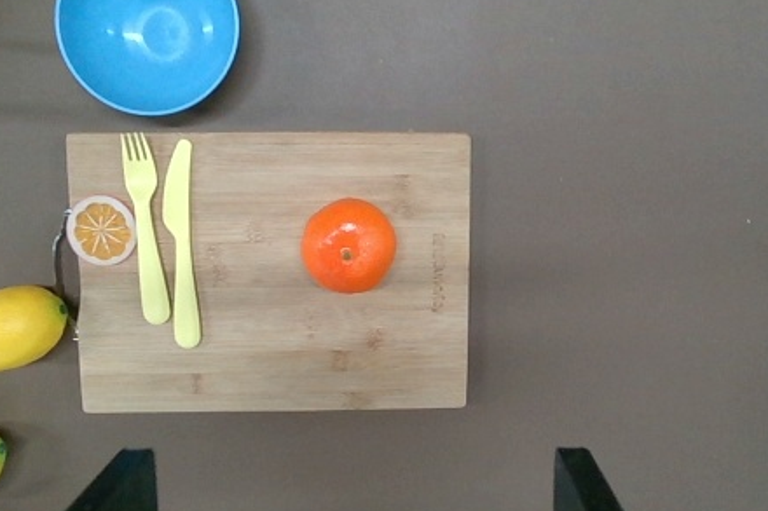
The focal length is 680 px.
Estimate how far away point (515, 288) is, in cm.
59.4
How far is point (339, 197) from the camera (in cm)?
56.3
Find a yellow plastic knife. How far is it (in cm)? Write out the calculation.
Pixel: (175, 201)
Endpoints: (175, 147), (185, 347)
Size in the image = √((185 - 175)² + (347 - 147)²) = 200 px
True size ≈ 16.8 cm
Distance = focal length × true size / size in the image = 680 × 16.8 / 200 = 57.1 cm
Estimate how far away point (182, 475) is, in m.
0.60
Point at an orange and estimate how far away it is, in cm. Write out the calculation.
Pixel: (349, 243)
Endpoints: (333, 290), (363, 201)
Size in the image = √((363 - 333)² + (290 - 201)²) = 94 px
True size ≈ 7.3 cm
Distance = focal length × true size / size in the image = 680 × 7.3 / 94 = 52.8 cm
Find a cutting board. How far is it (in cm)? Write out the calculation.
Pixel: (287, 344)
Endpoints: (81, 272), (466, 272)
Size in the image = 466 - 81 = 385 px
True size ≈ 32.2 cm
Distance = focal length × true size / size in the image = 680 × 32.2 / 385 = 56.9 cm
